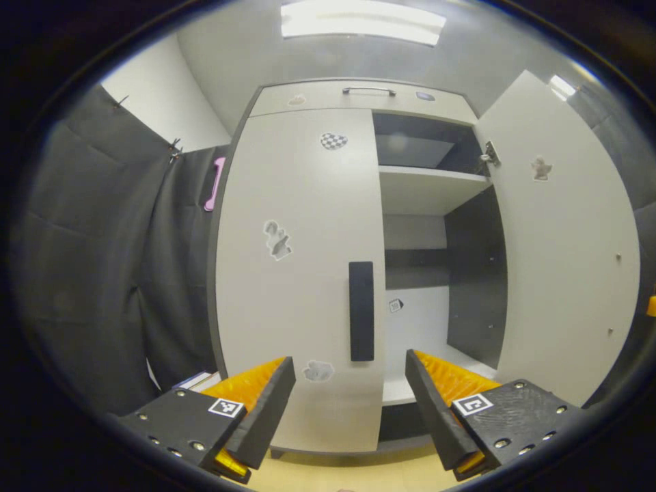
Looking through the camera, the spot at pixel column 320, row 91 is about 15 inches away.
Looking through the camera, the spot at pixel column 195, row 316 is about 32 inches away.
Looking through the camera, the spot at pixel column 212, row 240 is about 13 inches away.
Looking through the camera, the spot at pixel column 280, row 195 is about 13 inches away.
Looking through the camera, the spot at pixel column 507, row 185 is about 11 inches away.
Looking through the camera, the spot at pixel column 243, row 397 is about 3 inches away.
